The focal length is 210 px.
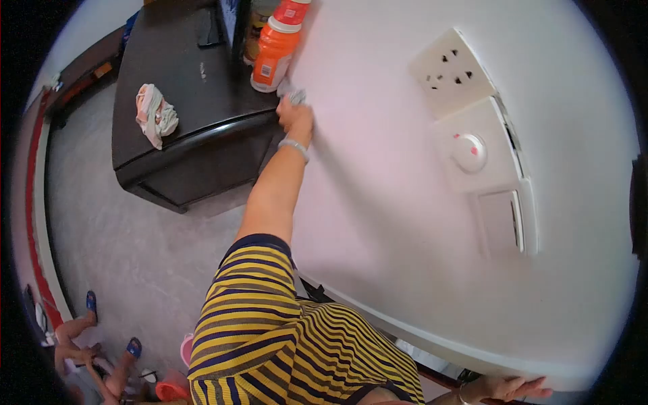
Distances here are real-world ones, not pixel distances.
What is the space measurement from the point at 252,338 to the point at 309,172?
0.477 m

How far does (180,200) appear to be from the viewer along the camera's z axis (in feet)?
2.220

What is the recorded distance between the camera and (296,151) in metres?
0.378

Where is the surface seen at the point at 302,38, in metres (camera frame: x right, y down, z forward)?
(-0.062, -0.369, 0.349)

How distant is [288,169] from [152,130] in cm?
34.1

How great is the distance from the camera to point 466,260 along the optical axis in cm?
23.4

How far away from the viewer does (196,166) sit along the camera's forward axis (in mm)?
575

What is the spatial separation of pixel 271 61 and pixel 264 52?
0.033 m

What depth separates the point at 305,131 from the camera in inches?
17.22

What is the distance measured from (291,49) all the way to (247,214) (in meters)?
0.388

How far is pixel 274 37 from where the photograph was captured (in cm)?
31.6

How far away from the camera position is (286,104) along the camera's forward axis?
438mm

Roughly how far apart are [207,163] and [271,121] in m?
0.263

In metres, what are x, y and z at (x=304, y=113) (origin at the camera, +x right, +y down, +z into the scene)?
(-0.057, -0.203, 0.428)

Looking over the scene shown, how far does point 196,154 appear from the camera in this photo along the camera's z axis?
52.0 cm

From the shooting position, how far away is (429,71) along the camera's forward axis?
0.590 ft

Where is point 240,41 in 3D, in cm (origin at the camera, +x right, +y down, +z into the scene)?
(-24.6, -44.6, 39.6)
